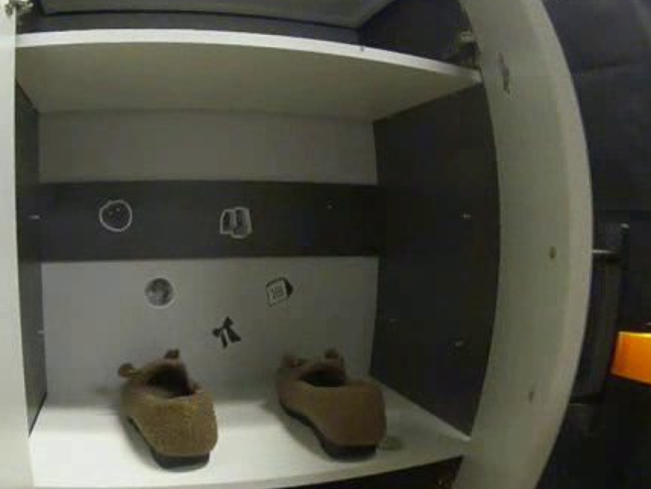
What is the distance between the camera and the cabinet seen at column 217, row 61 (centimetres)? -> 47.1 cm
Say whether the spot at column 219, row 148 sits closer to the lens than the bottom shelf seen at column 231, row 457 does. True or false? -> False
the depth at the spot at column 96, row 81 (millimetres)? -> 480 mm
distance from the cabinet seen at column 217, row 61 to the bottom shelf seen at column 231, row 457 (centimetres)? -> 46.1 cm
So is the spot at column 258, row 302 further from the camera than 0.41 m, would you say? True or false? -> True
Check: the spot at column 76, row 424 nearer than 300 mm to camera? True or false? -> False
